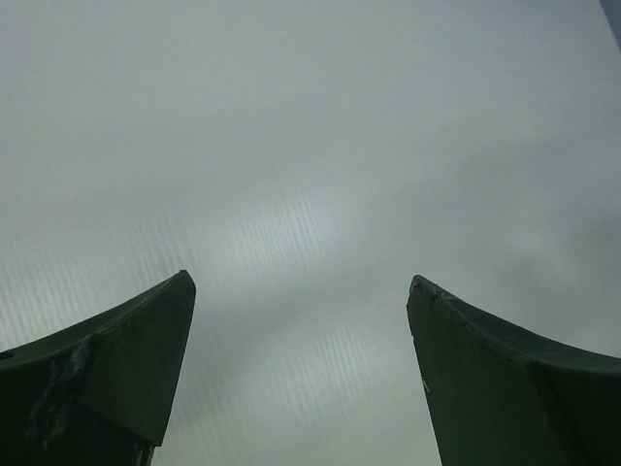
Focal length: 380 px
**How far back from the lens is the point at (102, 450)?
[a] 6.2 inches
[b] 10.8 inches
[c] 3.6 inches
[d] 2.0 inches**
c

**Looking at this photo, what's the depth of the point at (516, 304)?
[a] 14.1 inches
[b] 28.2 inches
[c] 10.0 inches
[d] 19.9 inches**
a

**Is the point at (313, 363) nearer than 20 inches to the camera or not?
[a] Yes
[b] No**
a

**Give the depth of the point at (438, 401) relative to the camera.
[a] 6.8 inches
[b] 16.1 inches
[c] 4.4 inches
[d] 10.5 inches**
c

